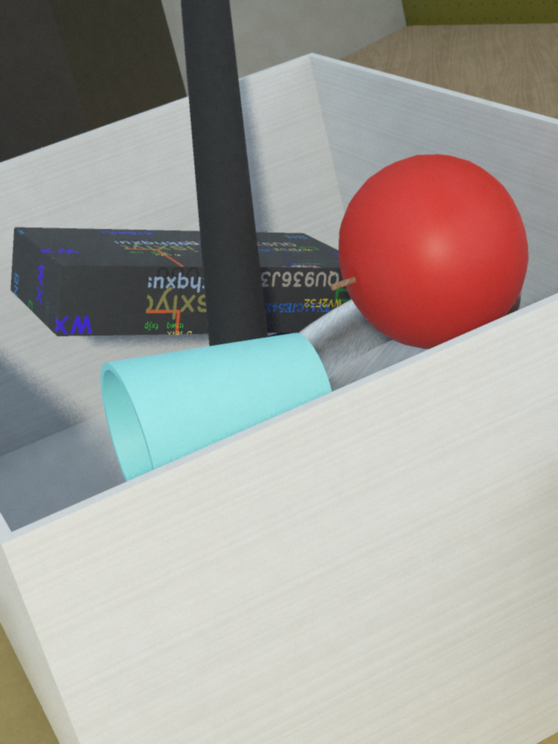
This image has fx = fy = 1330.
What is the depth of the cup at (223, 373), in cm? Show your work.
Real size ≈ 8.9 cm
Opposite edges: (107, 425), (306, 338)
Size in pixels = √((306 - 107)² + (425 - 338)²) = 217 px
Depth = focal length · real size / size in pixels = 1330 · 8.9 / 217 = 54.5 cm
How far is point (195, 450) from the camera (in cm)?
49.4
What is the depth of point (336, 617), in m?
0.438
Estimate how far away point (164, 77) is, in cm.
235.4
